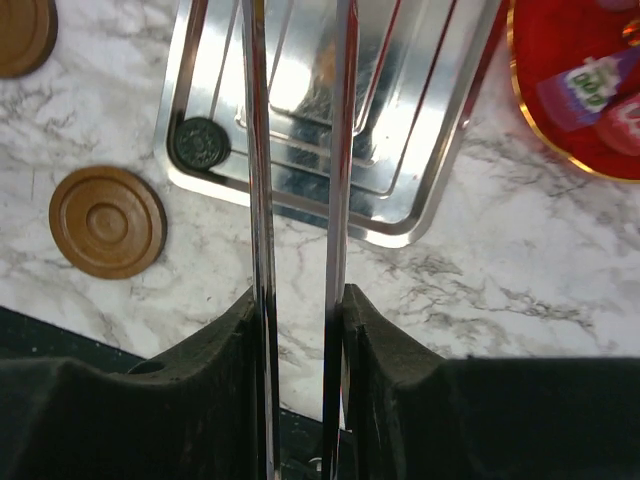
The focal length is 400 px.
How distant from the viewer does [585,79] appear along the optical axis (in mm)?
292

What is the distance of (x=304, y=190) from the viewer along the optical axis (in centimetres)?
36.3

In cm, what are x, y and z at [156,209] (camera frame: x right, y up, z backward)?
(-15.2, 3.0, -36.1)

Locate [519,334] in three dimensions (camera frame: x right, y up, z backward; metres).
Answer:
(0.197, -0.092, -0.389)

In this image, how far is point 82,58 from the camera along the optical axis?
342 millimetres

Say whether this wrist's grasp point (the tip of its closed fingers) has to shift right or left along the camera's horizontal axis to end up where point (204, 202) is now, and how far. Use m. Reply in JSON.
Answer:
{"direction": "left", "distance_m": 0.103}

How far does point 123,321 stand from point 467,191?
363 millimetres

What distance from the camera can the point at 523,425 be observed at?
0.031 meters

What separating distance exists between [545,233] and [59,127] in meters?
0.460

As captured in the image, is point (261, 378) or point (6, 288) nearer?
point (261, 378)

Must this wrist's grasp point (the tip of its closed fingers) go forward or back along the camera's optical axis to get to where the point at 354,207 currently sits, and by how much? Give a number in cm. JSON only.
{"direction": "forward", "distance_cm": 21.5}

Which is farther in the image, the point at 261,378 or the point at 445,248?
the point at 445,248

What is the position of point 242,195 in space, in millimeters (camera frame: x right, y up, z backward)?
(-73, 43, -363)

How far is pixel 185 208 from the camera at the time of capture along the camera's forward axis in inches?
14.61

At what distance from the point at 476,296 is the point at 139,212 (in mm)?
330

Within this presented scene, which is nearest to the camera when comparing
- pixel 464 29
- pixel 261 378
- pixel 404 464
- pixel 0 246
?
pixel 404 464

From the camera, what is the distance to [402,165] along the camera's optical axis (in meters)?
0.354

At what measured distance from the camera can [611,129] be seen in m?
0.316

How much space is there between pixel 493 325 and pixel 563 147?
176 millimetres

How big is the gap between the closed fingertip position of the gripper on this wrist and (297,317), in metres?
0.251

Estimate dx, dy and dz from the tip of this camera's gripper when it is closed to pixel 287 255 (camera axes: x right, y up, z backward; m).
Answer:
(-0.026, 0.005, -0.229)

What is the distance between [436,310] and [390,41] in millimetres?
249

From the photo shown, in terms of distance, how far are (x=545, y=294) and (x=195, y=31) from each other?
0.399m

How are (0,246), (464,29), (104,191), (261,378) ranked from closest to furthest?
(261,378) → (464,29) → (104,191) → (0,246)

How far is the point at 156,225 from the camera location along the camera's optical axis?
365 mm

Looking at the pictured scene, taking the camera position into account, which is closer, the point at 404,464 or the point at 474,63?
the point at 404,464

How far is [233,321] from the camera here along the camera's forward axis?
102 mm
